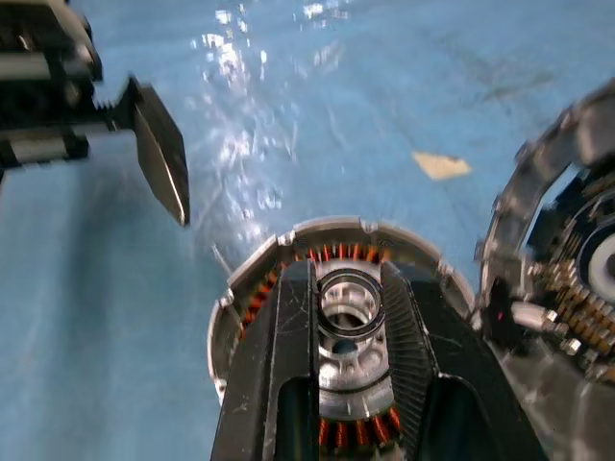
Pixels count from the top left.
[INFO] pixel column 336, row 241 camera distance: 14.8 cm
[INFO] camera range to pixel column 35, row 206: 23.6 cm
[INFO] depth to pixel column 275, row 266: 14.6 cm
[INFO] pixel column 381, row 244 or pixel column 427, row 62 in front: Pixel column 381, row 244
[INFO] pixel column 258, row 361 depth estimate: 6.6 cm
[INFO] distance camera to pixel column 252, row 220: 20.9 cm
